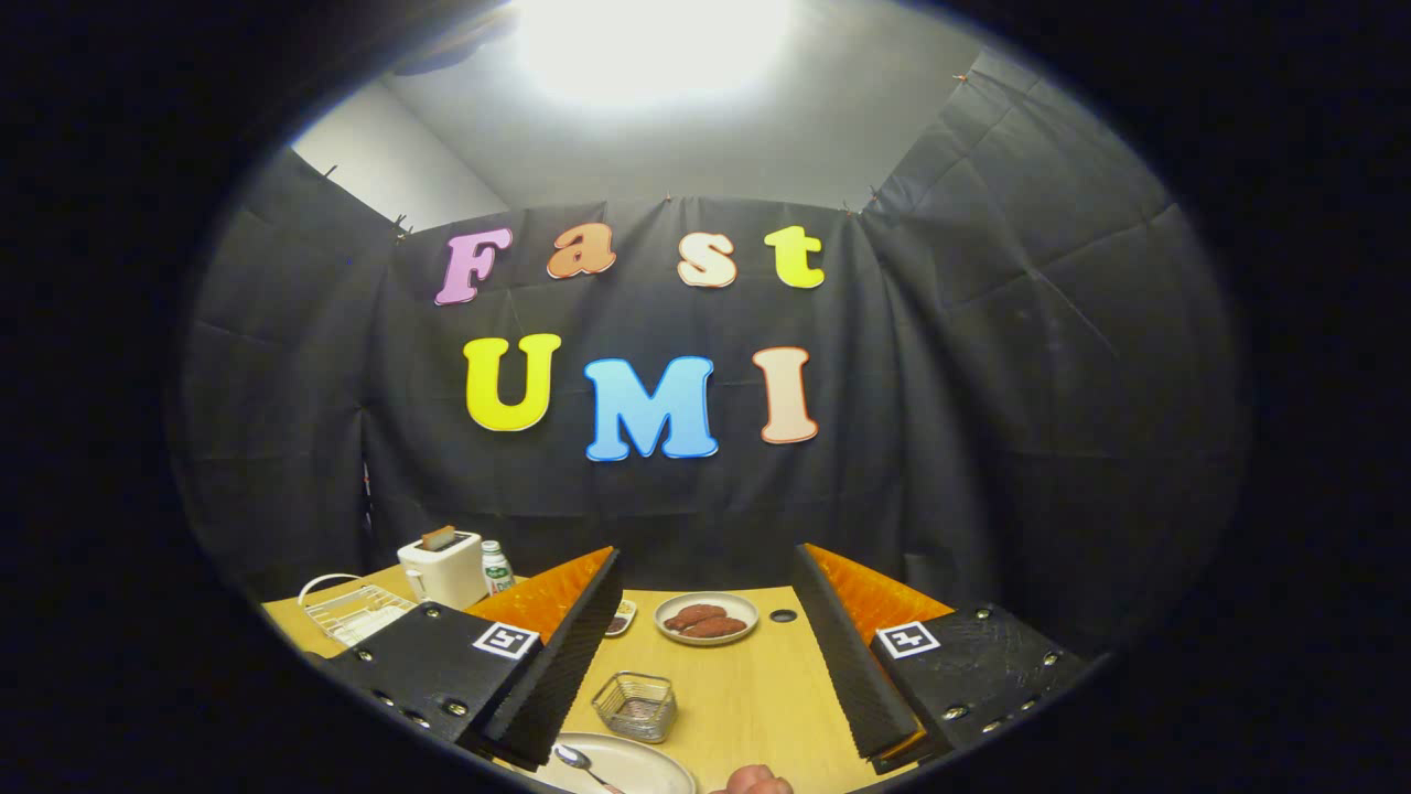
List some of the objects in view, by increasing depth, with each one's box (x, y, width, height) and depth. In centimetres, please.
1. white toaster: [398, 530, 89, 80]; 48.3 cm
2. green white bottle: [481, 540, 34, 56]; 52.2 cm
3. reddish-brown sausage: [680, 616, 66, 21]; 55.7 cm
4. colorful letter: [463, 333, 98, 98]; 87.5 cm
5. colorful letter: [434, 228, 77, 77]; 89.4 cm
6. colorful letter: [584, 356, 135, 105]; 95.6 cm
7. colorful letter: [547, 223, 69, 56]; 96.7 cm
8. colorful letter: [752, 347, 67, 97]; 98.0 cm
9. colorful letter: [678, 233, 59, 55]; 101.9 cm
10. colorful letter: [764, 225, 61, 64]; 106.9 cm

